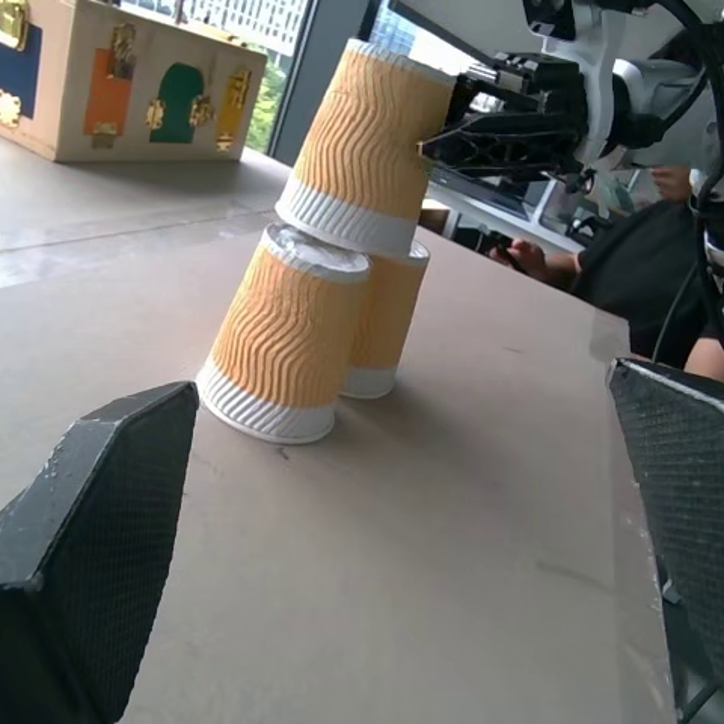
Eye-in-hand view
Please estimate the real-world length of the top cup, taking its longest visible dimension.
Answer: The true length of the top cup, not its pixel size, is 9.0 centimeters.
Find the true width of the top cup.
Answer: To grasp the top cup, the gripper must open about 6.0 centimeters.
Depth of the top cup from the viewer?
Answer: The scene depth at the top cup is 28.5 centimeters.
